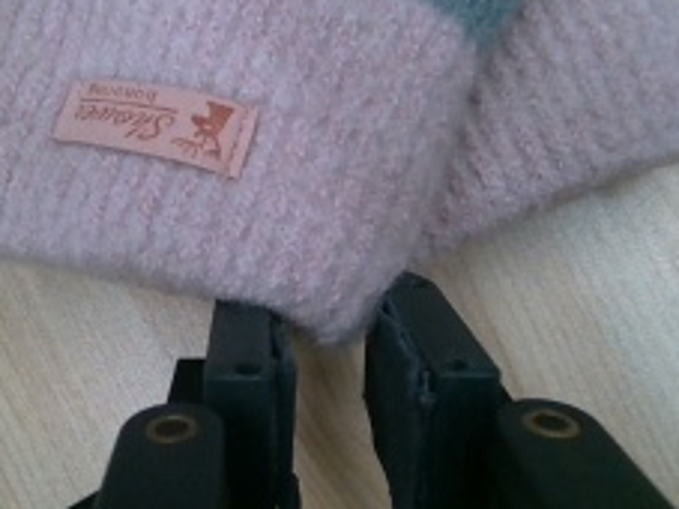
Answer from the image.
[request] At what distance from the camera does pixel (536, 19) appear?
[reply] roughly 4.6 inches
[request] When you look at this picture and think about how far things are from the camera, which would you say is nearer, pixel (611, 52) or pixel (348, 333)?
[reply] pixel (348, 333)
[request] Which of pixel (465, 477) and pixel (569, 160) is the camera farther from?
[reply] pixel (569, 160)
